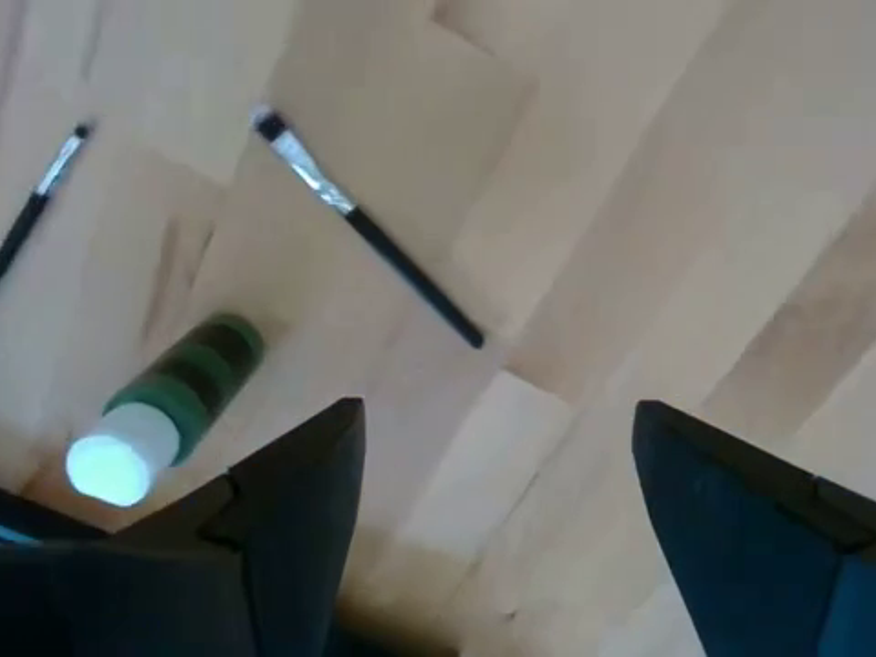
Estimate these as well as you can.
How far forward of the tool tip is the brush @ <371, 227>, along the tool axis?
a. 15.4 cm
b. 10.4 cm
a
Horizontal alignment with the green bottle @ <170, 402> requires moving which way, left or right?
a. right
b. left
b
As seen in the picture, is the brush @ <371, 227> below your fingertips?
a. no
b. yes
a
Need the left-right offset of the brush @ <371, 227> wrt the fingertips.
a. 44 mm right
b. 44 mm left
b
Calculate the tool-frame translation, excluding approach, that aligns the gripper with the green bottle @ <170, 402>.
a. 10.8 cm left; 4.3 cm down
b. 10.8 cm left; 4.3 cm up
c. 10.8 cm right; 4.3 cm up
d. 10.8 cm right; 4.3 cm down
a
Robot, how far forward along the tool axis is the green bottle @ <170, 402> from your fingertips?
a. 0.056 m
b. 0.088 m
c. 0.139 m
b
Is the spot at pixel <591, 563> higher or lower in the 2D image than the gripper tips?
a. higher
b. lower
b
